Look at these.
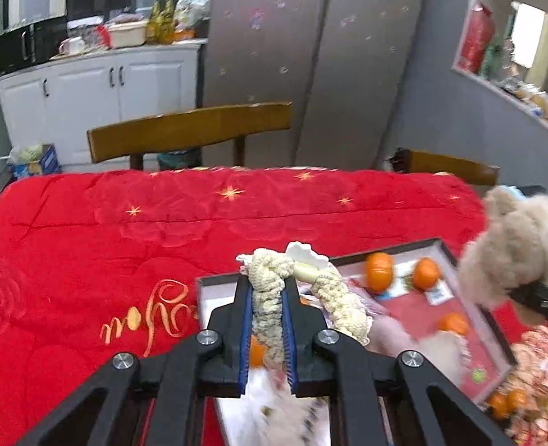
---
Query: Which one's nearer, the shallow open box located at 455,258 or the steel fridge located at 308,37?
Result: shallow open box
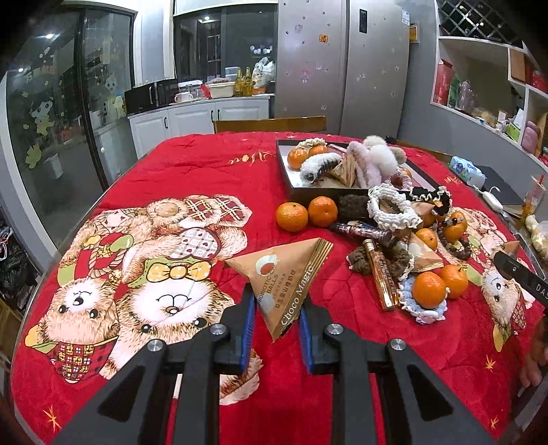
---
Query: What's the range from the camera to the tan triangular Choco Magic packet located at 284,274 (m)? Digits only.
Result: 0.099
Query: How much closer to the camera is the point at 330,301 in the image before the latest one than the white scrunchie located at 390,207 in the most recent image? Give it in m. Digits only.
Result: 0.110
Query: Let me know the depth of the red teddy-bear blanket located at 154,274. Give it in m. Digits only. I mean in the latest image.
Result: 0.199
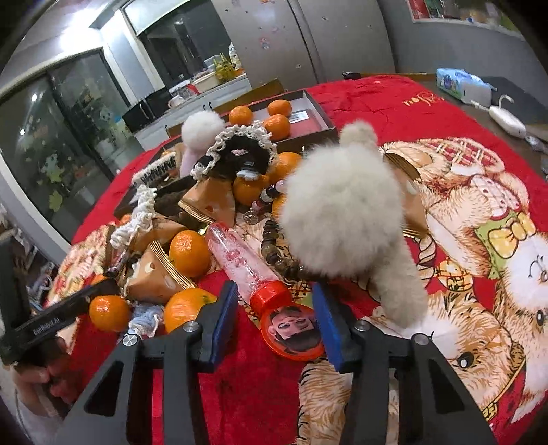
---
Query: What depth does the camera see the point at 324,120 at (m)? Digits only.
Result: 0.220
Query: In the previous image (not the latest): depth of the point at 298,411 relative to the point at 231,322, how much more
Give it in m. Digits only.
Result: 0.028
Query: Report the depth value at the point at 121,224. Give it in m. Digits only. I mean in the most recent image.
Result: 0.227
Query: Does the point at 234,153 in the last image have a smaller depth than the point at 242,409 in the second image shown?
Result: no
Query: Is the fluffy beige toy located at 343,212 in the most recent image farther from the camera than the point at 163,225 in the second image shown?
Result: no
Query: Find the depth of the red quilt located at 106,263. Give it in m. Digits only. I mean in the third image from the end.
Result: 0.264
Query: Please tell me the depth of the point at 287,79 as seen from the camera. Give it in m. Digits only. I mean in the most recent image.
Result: 1.002
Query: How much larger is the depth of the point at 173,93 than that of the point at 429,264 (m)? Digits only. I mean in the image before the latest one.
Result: 1.297
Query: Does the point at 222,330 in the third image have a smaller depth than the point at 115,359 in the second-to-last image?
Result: yes
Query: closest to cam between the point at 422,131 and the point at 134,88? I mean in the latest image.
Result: point at 422,131
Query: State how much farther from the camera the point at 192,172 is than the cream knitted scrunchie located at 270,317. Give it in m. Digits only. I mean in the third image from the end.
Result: 0.296
